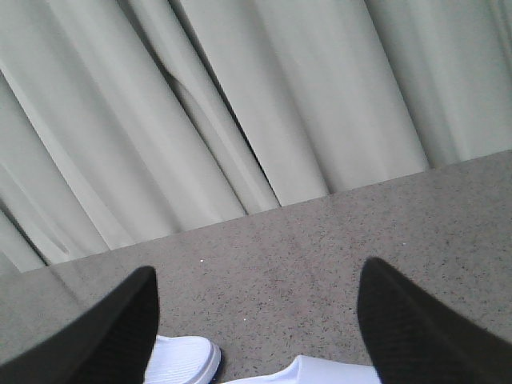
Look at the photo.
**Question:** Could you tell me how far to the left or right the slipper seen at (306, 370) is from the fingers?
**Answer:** right: 42 mm

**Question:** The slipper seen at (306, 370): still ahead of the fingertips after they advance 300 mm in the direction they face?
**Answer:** no

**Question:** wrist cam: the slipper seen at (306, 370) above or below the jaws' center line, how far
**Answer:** down: 191 mm

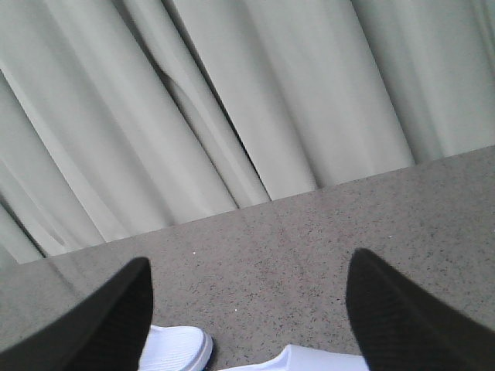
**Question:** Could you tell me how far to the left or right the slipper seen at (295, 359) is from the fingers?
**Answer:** right: 40 mm

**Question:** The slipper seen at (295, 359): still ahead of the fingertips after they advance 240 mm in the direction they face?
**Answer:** no

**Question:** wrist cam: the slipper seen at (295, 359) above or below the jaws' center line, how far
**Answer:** down: 190 mm

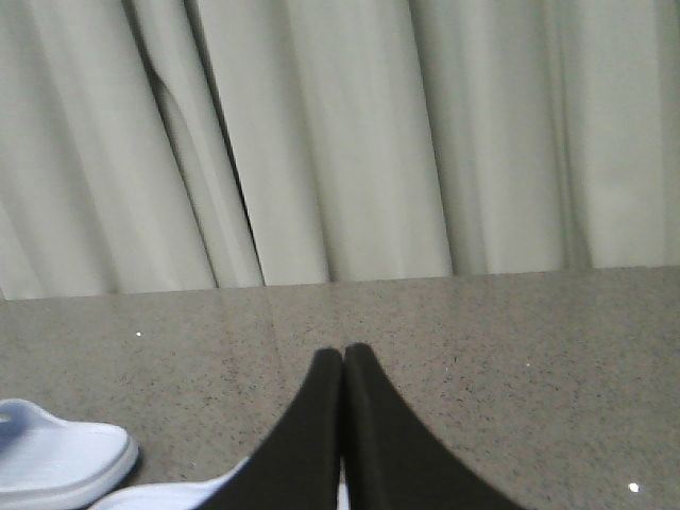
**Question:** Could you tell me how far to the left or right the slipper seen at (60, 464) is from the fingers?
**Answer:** left: 235 mm

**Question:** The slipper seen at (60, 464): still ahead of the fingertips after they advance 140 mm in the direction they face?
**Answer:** yes

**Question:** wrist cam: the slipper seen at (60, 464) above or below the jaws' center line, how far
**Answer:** down: 256 mm

